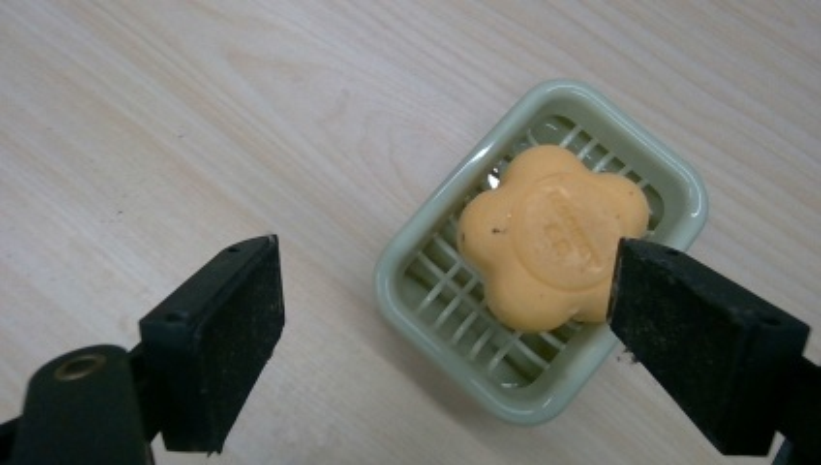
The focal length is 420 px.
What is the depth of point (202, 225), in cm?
18.9
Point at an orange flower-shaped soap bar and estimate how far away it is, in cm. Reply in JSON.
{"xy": [543, 227], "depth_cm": 13.3}
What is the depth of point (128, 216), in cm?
18.9
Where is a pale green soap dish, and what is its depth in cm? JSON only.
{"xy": [523, 372], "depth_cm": 16.6}
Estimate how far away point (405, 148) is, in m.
0.198
